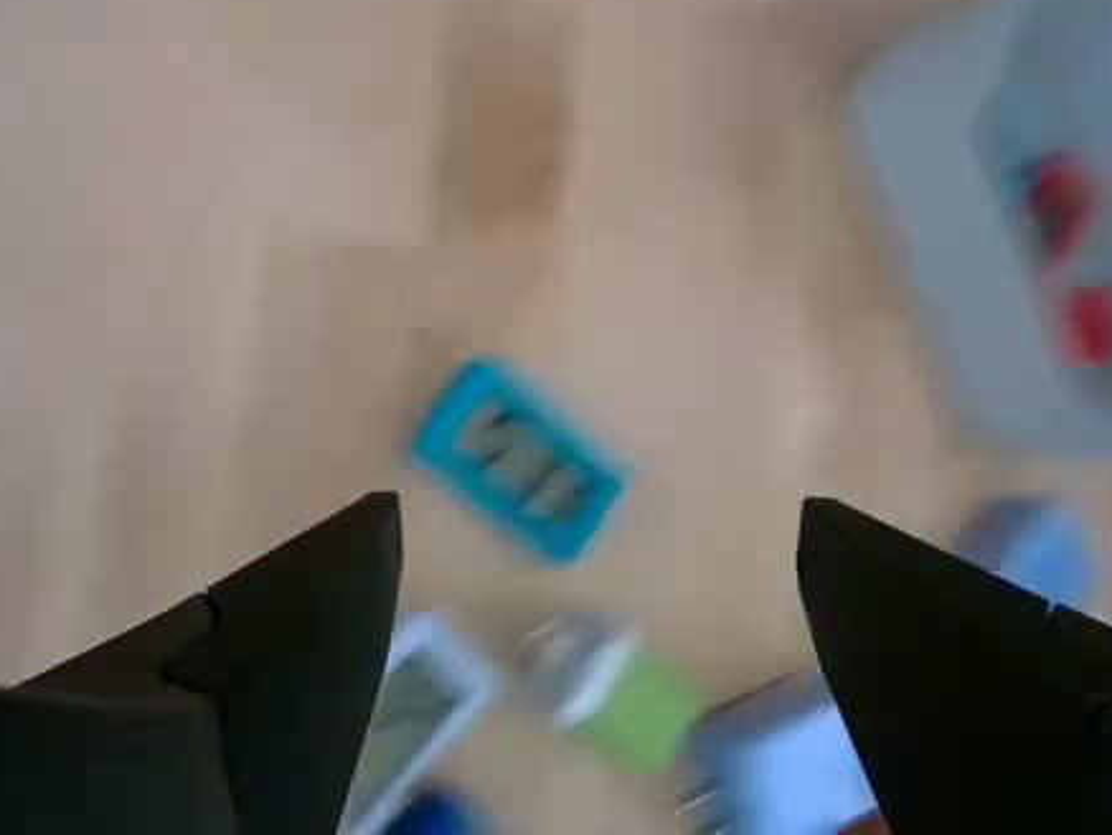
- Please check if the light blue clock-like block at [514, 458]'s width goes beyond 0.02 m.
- yes
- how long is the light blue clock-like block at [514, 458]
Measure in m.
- Maybe 0.07 m.
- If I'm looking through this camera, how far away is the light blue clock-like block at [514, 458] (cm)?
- About 26 cm from the camera.
